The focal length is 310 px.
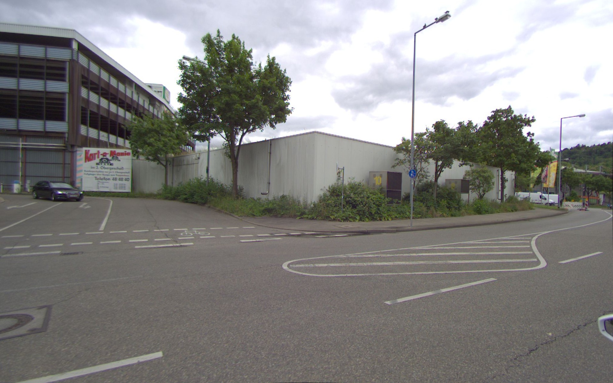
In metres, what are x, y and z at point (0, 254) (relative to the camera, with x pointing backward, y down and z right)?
(-7.04, 1.30, -6.91)

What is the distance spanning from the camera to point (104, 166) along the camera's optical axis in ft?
110

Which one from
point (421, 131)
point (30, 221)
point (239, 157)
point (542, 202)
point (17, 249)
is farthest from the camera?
point (542, 202)

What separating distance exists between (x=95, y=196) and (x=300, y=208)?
1976 centimetres

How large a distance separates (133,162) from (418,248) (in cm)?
3540

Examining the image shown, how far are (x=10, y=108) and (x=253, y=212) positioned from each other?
44.5 m

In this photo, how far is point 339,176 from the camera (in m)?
19.3

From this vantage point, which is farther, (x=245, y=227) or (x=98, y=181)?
(x=98, y=181)

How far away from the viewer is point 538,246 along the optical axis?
9.51 m

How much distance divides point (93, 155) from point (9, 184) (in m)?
9.21

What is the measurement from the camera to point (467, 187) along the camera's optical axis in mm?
29966

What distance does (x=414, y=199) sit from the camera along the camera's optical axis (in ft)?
70.6

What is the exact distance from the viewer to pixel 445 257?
24.8ft

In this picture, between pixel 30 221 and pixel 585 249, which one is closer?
pixel 585 249

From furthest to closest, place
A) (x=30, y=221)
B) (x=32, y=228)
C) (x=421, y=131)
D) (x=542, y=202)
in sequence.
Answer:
(x=542, y=202) > (x=421, y=131) > (x=30, y=221) > (x=32, y=228)

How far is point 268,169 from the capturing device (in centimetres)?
2110

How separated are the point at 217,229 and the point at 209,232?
1030 mm

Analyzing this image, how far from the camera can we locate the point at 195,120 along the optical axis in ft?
72.8

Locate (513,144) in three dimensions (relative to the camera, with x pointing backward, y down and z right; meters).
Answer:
(-31.23, -4.68, 20.29)

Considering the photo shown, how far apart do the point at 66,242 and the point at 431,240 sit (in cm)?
1089

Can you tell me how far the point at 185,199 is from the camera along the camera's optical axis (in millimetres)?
27272

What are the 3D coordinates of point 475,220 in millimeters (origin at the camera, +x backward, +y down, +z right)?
(-18291, 1507, 9679)

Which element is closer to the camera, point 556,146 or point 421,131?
point 421,131
